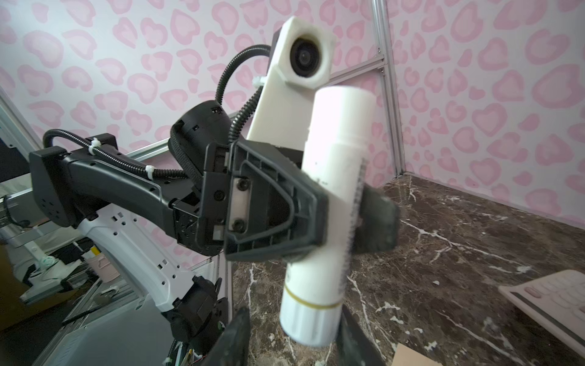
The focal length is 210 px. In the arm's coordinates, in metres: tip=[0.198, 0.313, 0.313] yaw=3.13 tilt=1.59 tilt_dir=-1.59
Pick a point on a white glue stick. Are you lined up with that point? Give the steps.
White glue stick: at (336, 146)
Where the gripper would land if lowered vertically: (288, 300)
Error right in the picture ~ 0.038 m
Error up in the picture ~ 0.007 m
Picture right, in the arm's axes = (cos(yaw), sin(yaw)) = (cos(3.13), sin(3.13)) = (-1.000, 0.012)
Picture up, in the arm's axes = (-sin(yaw), cos(yaw)) = (-0.012, -1.000)
Move = error right * picture right + error up * picture up = 0.038 * (-1.000, 0.012) + 0.007 * (-0.012, -1.000) = (-0.038, -0.007) m
Target = tip + move = (0.198, 0.313) + (-0.038, -0.007) = (0.160, 0.306) m
Length of the move = sqrt((-0.038)**2 + (-0.007)**2) = 0.039 m
Lined up (within 0.02 m)? 0.039 >= 0.02, so no
